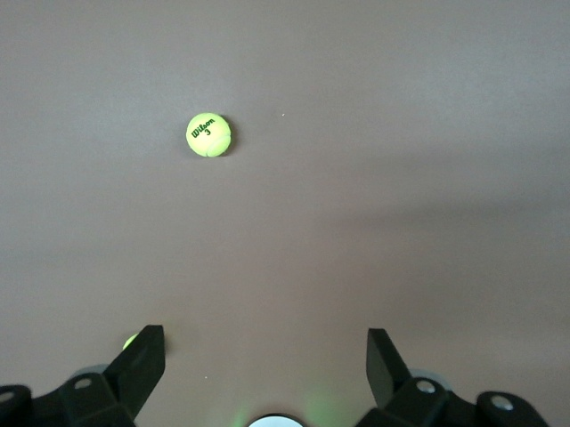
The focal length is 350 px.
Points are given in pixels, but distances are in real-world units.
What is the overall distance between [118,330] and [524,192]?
0.795 metres

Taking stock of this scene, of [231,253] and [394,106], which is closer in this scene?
[394,106]

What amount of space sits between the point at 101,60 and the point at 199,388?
0.632 m

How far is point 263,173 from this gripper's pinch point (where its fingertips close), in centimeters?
45.5

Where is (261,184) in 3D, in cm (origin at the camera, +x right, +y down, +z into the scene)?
(-4.6, -5.7, 60.1)

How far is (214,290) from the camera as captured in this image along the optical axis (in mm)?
648

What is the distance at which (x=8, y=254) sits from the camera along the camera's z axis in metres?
0.633

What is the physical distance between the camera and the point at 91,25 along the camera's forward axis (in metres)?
0.542

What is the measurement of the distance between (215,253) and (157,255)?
0.352 feet

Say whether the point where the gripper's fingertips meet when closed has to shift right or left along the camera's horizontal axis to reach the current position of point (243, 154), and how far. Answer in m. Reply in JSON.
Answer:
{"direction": "left", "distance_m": 0.065}

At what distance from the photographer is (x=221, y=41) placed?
546 millimetres

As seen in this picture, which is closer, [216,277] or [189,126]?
[189,126]

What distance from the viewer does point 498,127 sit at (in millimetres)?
576

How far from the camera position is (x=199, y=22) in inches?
21.27

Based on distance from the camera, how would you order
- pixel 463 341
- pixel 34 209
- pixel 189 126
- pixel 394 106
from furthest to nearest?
pixel 463 341 > pixel 34 209 > pixel 394 106 > pixel 189 126

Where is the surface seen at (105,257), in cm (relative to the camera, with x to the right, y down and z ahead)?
(-33.7, 7.4, 63.4)

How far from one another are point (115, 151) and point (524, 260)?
0.757 meters

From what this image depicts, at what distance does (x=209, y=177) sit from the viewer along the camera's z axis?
598 millimetres

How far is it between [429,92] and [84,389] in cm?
60.5

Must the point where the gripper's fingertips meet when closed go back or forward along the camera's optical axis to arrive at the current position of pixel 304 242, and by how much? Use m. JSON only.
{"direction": "forward", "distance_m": 0.461}

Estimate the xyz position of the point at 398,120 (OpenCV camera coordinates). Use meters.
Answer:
(0.185, -0.162, 0.575)

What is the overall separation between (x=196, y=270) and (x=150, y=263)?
0.278ft

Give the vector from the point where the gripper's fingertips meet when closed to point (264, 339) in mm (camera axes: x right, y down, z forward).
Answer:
(-36, 176, 507)

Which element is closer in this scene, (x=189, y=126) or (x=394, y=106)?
(x=189, y=126)

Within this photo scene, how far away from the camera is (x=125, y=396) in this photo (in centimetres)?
11.7

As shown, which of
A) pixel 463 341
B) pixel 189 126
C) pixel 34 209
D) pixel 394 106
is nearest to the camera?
pixel 189 126

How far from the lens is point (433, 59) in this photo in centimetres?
55.2
